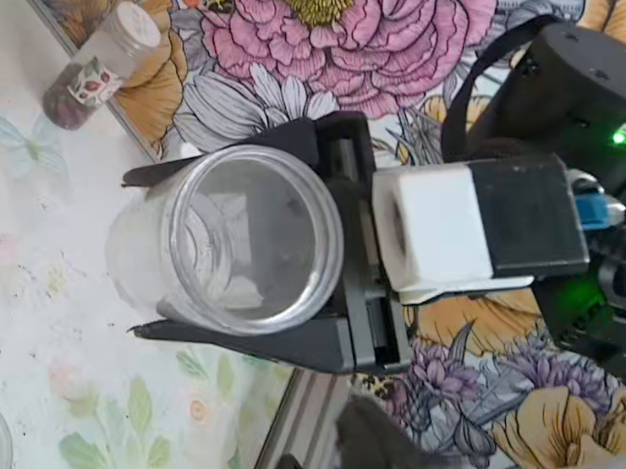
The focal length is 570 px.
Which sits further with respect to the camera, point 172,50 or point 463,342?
point 463,342

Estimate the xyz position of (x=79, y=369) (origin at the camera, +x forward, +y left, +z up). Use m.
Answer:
(0.548, 0.225, -0.127)

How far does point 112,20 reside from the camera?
0.581 metres

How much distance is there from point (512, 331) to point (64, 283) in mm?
561

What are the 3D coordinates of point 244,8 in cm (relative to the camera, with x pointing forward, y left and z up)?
(74.1, 8.6, 28.0)

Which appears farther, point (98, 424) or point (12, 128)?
point (12, 128)

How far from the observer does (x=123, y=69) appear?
612 mm

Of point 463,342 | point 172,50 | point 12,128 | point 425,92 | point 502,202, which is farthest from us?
point 463,342

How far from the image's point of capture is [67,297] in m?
0.567

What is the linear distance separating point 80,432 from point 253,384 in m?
0.260

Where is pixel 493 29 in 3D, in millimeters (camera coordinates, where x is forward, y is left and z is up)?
(694, -190, 215)

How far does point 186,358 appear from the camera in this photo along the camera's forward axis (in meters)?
0.674

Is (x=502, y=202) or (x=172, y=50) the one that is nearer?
(x=502, y=202)

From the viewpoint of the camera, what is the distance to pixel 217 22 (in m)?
0.757

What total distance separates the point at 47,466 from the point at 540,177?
1.491ft

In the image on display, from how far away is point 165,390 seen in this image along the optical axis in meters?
0.628

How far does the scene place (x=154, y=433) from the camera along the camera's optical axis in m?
0.592

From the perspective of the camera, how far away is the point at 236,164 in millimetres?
181

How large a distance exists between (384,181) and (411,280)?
30mm

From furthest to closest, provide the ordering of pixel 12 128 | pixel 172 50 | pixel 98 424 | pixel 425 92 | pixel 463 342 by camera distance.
pixel 463 342 → pixel 172 50 → pixel 425 92 → pixel 12 128 → pixel 98 424

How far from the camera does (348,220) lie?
0.251 m

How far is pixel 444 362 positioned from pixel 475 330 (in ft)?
0.208

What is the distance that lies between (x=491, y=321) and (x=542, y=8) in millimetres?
370
